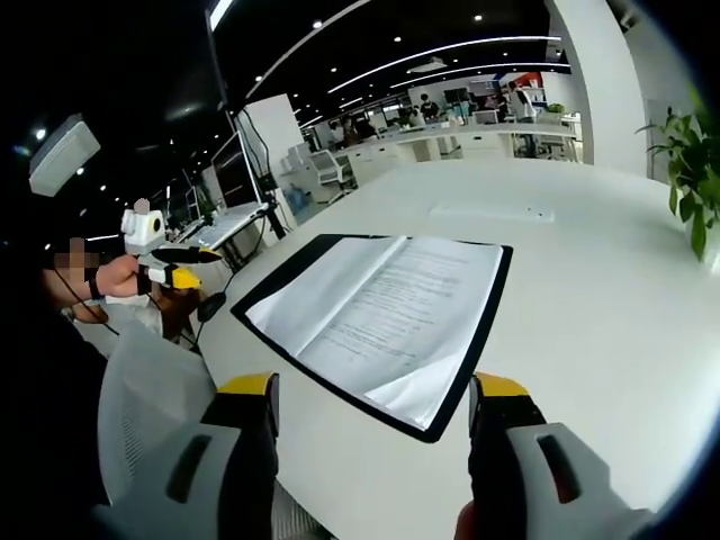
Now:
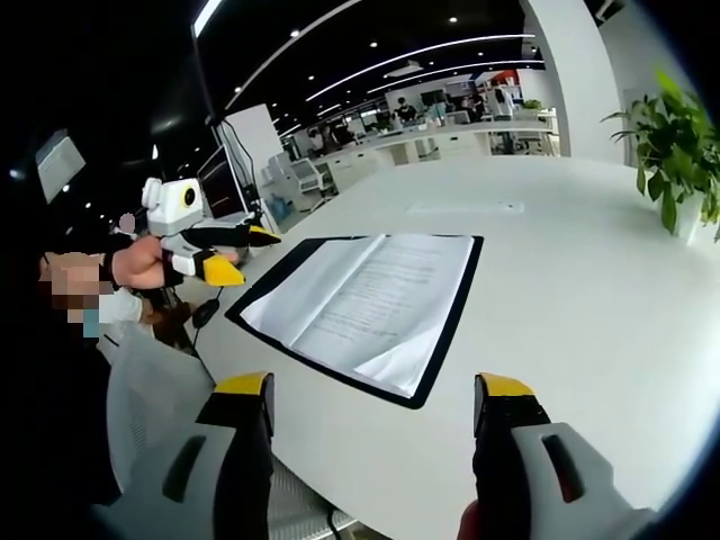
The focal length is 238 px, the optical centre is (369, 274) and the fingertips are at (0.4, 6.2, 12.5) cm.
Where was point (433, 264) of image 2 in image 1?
[459, 275]
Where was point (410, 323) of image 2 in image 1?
[431, 343]
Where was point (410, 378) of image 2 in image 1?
[426, 410]
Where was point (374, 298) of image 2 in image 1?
[391, 310]
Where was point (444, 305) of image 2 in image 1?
[470, 324]
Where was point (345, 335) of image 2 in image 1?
[358, 352]
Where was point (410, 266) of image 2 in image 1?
[433, 275]
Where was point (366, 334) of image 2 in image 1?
[381, 353]
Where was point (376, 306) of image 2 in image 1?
[394, 320]
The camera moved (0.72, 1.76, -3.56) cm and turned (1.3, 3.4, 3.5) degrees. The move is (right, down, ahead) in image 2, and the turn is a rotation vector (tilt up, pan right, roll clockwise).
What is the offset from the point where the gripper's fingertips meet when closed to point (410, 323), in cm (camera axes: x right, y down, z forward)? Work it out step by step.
Same point in image 1: (431, 343)
Lens distortion: too large to triangulate
Depth ≈ 28.1 cm
Right of the camera ≈ 5.0 cm
Down from the camera ≈ 5.9 cm
Offset = (right, down, depth) - fingertips = (5.0, 5.9, 28.1) - (0.4, 6.2, 12.5) = (4.6, -0.3, 15.6) cm
Is that point where the fingertips would close? no
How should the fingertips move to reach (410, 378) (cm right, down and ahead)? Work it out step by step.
Same point in image 1: (426, 410)
Lens distortion: too large to triangulate
Depth ≈ 22.2 cm
Right of the camera ≈ 4.1 cm
Down from the camera ≈ 10.5 cm
Offset = (right, down, depth) - fingertips = (4.1, 10.5, 22.2) - (0.4, 6.2, 12.5) = (3.7, 4.3, 9.7) cm
Is that point where the fingertips would close? no
